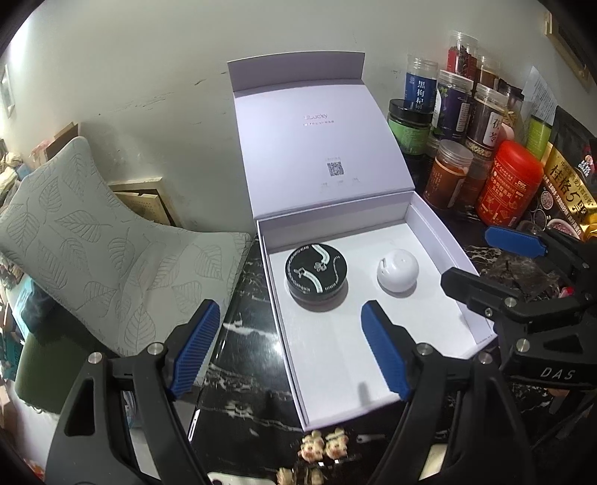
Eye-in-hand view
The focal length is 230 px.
* **farther from viewpoint the spot at pixel (144,250) vs the spot at pixel (277,201):** spot at pixel (144,250)
* **measured depth of the spot at pixel (230,318) (cm):** 25
* **estimated 3D distance, the spot at pixel (98,295) to the spot at pixel (277,201) (cm):** 59
* **d(the spot at pixel (230,318), the spot at pixel (213,227)) (cm):** 59
* **the spot at pixel (412,236) range from camera (cm):** 31
* **the spot at pixel (213,227) depth (cm):** 78
